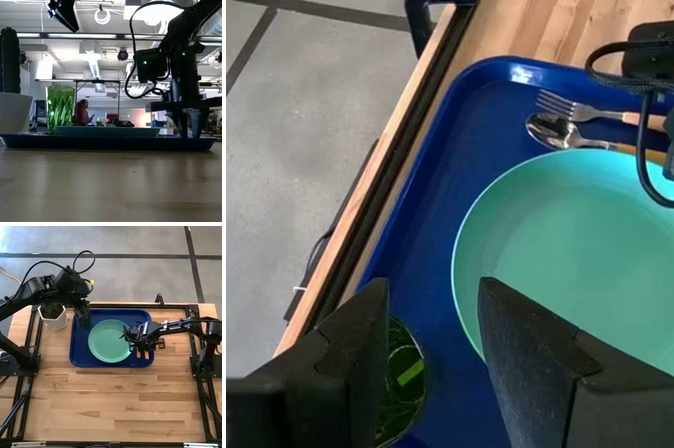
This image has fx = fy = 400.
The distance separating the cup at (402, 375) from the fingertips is 7 inches.
